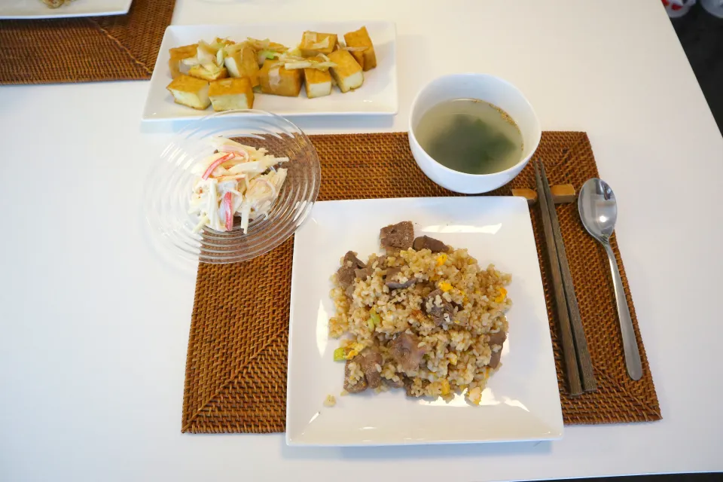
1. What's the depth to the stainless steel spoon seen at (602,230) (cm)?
50.2
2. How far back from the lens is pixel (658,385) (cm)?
45.6
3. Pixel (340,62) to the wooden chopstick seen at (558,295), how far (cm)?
34.0
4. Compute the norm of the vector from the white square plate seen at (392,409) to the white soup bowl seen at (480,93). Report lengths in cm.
31.0
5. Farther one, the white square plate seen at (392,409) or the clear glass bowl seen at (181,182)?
clear glass bowl
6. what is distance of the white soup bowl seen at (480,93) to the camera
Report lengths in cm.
49.7
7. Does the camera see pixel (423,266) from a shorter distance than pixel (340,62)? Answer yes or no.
yes
